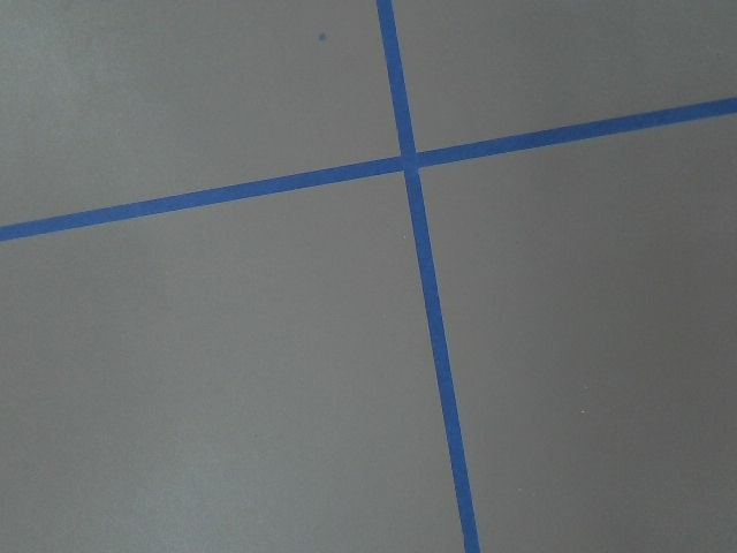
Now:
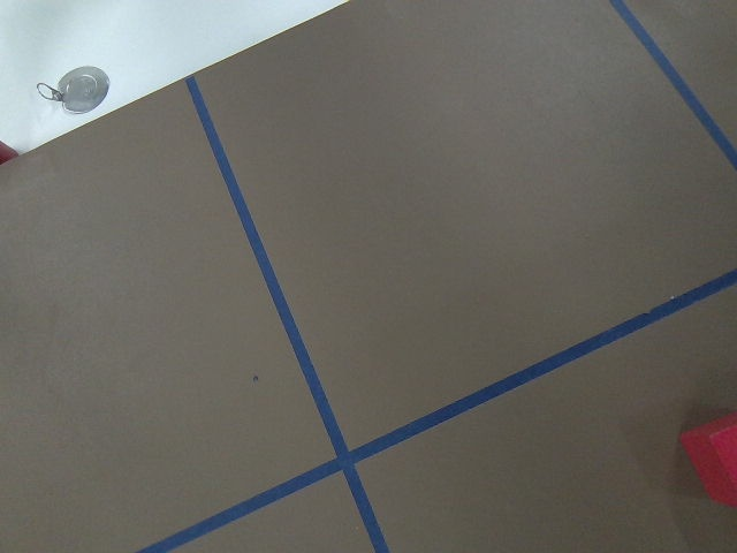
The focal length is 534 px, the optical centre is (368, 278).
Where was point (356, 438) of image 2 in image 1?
[429, 140]
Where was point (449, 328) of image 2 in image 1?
[580, 38]
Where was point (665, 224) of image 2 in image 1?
out of view
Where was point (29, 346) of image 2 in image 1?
out of view
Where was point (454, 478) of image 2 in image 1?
[529, 212]
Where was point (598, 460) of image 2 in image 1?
[697, 233]
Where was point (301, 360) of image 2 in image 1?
[384, 28]
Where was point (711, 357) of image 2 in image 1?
out of view
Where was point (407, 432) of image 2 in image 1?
[490, 148]
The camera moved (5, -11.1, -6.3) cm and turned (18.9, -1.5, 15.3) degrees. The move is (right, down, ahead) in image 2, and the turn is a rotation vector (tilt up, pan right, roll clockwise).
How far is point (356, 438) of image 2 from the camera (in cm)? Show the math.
Same point in image 1: (429, 140)
Lens distortion: small
Without the rotation = (429, 140) rotated by (-18.9, 1.5, -15.3) degrees = (427, 304)
Disparity in y = 304 − 438 = -134 px
Pixels from centre = 304 − 278 = 26 px
Depth = (focal length × move down − pixels from centre × move ahead) / disparity = (534 × (-11.1) − 26 × (-6.3)) / (-134) = (-5927.4 − (-163.8)) / (-134) = -5763.6 / (-134) = 43.0 cm
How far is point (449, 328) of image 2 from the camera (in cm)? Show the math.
Same point in image 1: (580, 38)
Lens distortion: small
Without the rotation = (580, 38) rotated by (-18.9, 1.5, -15.3) degrees = (532, 182)
Disparity in y = 182 − 328 = -146 px
Pixels from centre = 182 − 278 = -96 px
Depth = (focal length × move down − pixels from centre × move ahead) / disparity = (534 × (-11.1) − (-96) × (-6.3)) / (-146) = (-5927.4 − 604.8) / (-146) = -6532.2 / (-146) = 44.7 cm
